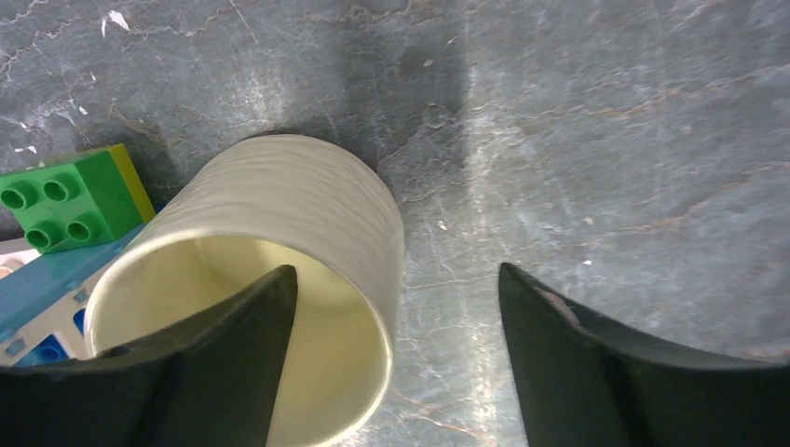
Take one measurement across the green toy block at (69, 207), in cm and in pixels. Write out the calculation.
True size ≈ 3.3 cm
Opposite edges: (56, 160), (81, 247)
Size in the image = √((81 - 56)² + (247 - 160)²) = 91 px
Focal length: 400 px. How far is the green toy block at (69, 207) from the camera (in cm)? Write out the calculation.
Distance from the camera = focal length × true size / size in the image = 400 × 3.3 / 91 = 14.5 cm
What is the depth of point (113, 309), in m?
0.117
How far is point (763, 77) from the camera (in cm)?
17.2
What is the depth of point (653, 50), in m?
0.166
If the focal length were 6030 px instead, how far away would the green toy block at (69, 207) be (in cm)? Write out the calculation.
Distance from the camera = focal length × true size / size in the image = 6030 × 3.3 / 91 = 218.7 cm
